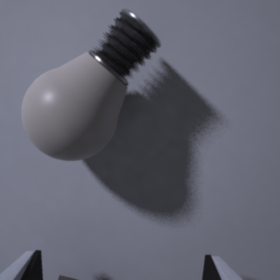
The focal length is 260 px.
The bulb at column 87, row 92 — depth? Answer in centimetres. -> approx. 7.4 cm
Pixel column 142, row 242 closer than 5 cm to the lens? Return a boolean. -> false
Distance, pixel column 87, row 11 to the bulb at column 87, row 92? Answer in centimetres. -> approx. 3.9 cm
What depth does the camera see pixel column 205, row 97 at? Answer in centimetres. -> approx. 10.3 cm
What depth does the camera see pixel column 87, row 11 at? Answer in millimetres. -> approx. 94 mm
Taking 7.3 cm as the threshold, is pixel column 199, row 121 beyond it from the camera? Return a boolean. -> true
